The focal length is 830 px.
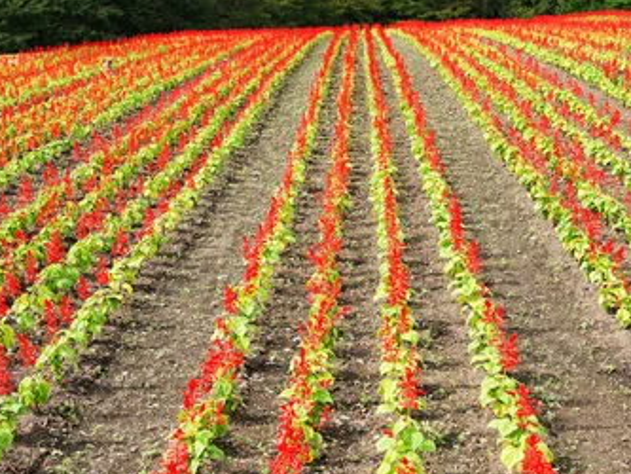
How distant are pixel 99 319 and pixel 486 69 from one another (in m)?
20.3

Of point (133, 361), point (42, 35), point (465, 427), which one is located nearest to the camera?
point (465, 427)

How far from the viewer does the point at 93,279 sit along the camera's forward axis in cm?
1137

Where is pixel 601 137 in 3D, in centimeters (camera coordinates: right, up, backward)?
(601, 209, -1728)

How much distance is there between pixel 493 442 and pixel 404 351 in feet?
3.89

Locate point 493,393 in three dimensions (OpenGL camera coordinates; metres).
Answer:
(1.59, -1.40, -7.27)

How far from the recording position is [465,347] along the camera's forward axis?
8.96m

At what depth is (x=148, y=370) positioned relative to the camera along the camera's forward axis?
29.0ft

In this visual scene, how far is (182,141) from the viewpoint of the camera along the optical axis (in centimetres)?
1943

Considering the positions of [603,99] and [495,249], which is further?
[603,99]

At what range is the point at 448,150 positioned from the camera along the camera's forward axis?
17.9 meters

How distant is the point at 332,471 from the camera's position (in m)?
6.84

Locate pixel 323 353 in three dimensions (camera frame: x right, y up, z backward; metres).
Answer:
(0.07, -1.11, -7.86)

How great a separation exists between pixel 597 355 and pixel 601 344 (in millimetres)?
287

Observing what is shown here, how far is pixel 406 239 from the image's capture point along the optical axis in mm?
12459

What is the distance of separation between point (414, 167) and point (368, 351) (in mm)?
8241

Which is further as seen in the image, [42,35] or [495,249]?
[42,35]

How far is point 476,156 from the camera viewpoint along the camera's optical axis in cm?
1744

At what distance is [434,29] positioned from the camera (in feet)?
147

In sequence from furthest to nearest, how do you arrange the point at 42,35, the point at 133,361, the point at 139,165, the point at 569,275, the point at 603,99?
the point at 42,35 → the point at 603,99 → the point at 139,165 → the point at 569,275 → the point at 133,361

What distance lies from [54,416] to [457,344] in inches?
167

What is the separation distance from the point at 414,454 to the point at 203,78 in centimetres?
2310

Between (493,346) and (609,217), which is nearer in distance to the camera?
(493,346)
